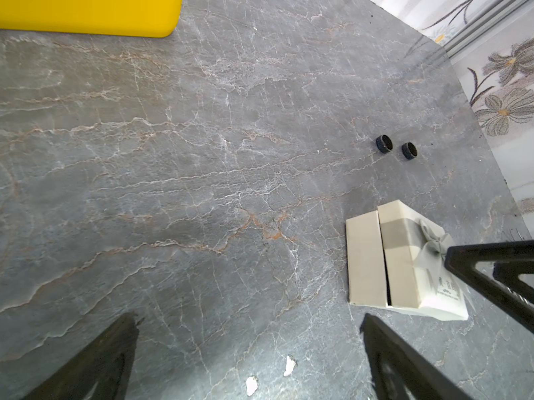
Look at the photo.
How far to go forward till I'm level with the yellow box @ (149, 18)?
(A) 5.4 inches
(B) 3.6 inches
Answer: A
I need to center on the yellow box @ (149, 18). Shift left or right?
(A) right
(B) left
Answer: B
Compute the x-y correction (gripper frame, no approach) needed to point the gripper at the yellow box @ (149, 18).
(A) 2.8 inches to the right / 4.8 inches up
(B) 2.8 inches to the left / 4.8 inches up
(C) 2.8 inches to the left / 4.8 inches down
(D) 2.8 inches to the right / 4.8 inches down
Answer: B
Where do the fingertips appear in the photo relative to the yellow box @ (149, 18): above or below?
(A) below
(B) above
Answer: A
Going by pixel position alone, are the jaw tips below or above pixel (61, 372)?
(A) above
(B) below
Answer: A
